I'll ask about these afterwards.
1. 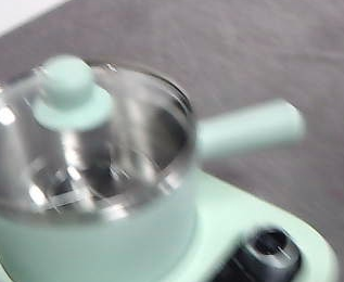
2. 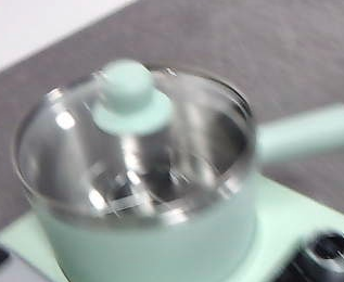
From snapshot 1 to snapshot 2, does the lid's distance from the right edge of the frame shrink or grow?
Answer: shrink
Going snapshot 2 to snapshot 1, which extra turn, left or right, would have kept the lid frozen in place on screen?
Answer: left
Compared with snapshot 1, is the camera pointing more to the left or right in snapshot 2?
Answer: left
